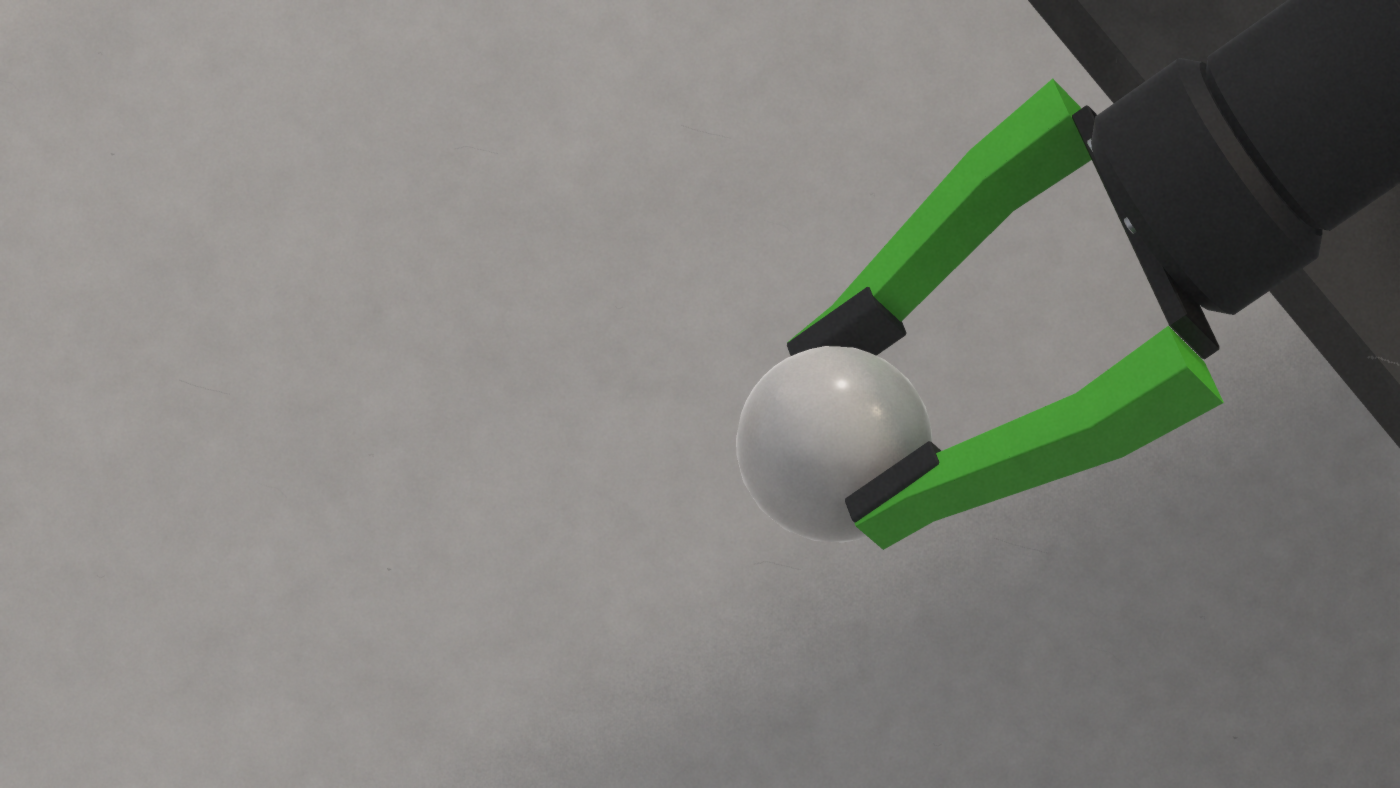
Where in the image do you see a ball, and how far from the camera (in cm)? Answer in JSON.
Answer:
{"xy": [825, 436], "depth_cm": 123.3}

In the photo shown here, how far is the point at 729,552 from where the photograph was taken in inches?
84.65

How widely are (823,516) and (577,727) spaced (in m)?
0.872

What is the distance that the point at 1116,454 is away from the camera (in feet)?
3.947

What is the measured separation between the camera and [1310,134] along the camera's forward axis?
3.895 feet

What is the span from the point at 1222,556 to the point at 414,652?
0.399 meters

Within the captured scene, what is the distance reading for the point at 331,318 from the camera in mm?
2231

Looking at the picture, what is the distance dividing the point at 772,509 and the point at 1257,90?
0.185 metres

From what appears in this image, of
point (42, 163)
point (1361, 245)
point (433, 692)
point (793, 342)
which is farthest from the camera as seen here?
point (42, 163)

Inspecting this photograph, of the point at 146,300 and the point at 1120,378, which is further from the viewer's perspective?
the point at 146,300

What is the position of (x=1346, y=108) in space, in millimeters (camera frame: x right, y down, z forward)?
(175, -77, 1184)

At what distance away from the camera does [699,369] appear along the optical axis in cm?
220.8

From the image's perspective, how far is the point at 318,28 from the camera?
7.648 ft

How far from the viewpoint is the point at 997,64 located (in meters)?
2.307

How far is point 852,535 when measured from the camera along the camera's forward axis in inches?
49.25

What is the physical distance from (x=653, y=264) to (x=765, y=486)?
100.4 cm

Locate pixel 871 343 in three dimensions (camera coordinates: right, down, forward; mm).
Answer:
(50, -15, 1277)

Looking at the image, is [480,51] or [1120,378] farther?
[480,51]
